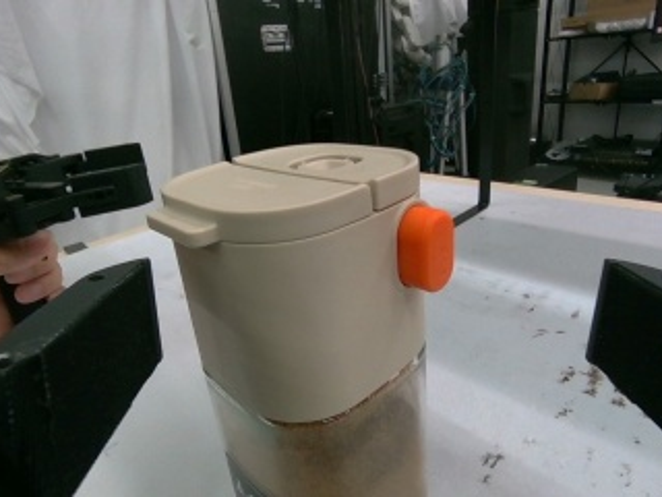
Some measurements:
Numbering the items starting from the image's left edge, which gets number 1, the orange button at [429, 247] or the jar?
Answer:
the jar
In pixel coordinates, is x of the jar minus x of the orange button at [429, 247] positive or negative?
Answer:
negative
